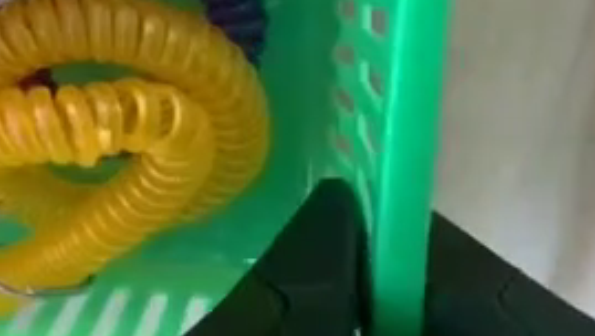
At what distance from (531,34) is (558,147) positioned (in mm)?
21

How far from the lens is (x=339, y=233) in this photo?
0.284 feet

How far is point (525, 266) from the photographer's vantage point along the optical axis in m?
0.133

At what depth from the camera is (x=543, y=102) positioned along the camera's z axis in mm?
124

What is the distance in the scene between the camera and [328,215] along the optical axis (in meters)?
0.092

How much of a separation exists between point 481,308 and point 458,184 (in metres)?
0.062

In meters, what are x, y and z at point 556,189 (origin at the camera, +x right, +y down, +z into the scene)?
(0.046, 0.003, 0.128)

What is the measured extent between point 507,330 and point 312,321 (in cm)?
1.7

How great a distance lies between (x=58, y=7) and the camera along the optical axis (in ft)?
0.299

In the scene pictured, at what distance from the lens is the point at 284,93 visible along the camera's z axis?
12.5 centimetres

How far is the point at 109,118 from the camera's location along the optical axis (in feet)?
0.304

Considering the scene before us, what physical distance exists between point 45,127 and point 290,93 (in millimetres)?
46

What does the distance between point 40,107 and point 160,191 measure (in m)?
0.022

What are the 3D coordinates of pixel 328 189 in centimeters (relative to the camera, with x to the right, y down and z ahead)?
(0.4, 0.3, 10.3)

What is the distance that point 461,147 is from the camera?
0.417 ft

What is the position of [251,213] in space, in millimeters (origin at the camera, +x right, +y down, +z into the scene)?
(-8, 8, 132)

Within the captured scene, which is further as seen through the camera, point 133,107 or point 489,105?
point 489,105

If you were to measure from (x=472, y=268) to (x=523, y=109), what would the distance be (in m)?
0.056

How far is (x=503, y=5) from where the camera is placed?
12.0cm
